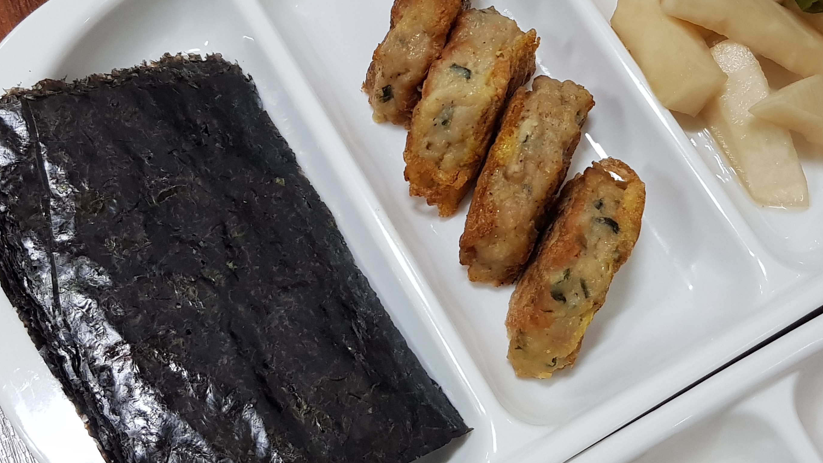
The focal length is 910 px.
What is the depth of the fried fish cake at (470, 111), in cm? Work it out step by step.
Edges: (509, 17), (411, 195)
Real size ≈ 5.9 cm
Apparent size = √((509 − 411)² + (195 − 17)²) = 203 px
Distance = focal length × real size / apparent size = 910 × 5.9 / 203 = 26.4 cm
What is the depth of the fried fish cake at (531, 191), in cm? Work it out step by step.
Edges: (560, 80), (480, 282)
Real size ≈ 6.1 cm
Apparent size = √((560 − 480)² + (282 − 80)²) = 217 px
Distance = focal length × real size / apparent size = 910 × 6.1 / 217 = 25.6 cm
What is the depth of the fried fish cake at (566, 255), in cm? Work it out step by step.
Edges: (623, 161), (521, 377)
Real size ≈ 6.5 cm
Apparent size = √((623 − 521)² + (377 − 161)²) = 239 px
Distance = focal length × real size / apparent size = 910 × 6.5 / 239 = 24.7 cm
